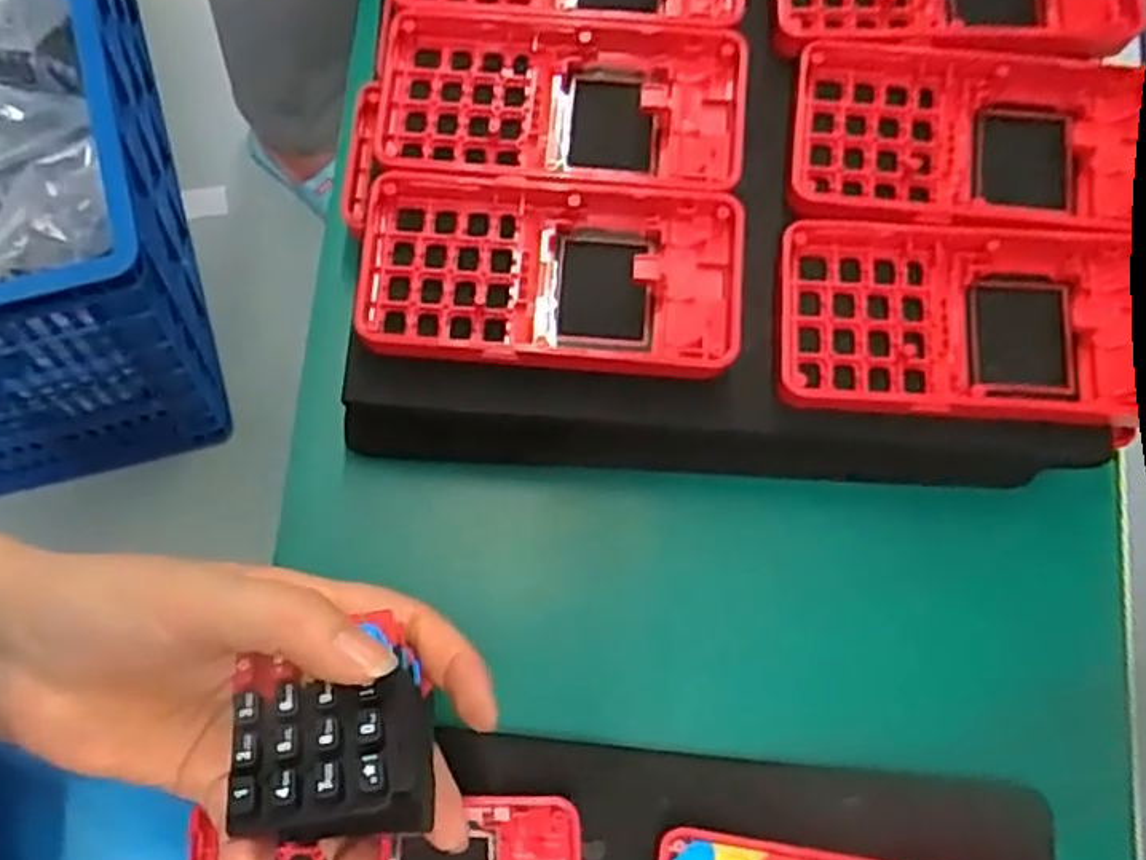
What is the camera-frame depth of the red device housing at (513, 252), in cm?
30.9
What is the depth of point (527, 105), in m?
0.319
